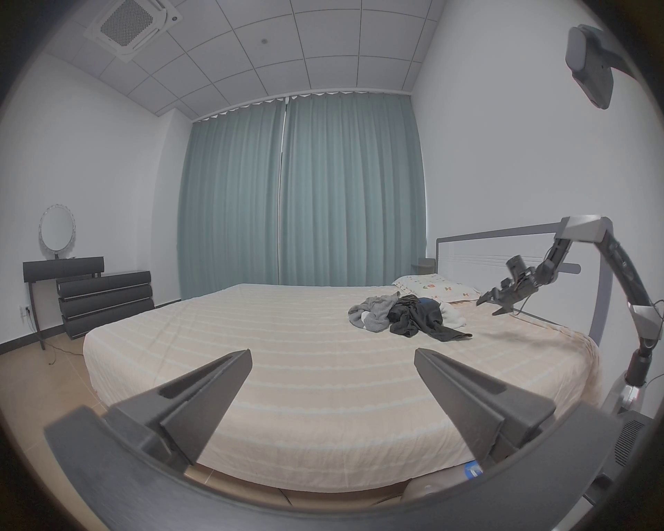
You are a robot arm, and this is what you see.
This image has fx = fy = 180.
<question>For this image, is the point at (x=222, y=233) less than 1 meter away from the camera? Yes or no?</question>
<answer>no</answer>
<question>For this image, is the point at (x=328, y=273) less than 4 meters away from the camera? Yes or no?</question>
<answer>yes</answer>
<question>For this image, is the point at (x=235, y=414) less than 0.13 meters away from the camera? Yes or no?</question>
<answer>no</answer>
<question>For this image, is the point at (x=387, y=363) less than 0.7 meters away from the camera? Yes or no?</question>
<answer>yes</answer>
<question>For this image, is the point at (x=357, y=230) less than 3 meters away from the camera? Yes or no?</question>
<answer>yes</answer>
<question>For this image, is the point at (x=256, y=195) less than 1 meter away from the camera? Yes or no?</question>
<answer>no</answer>
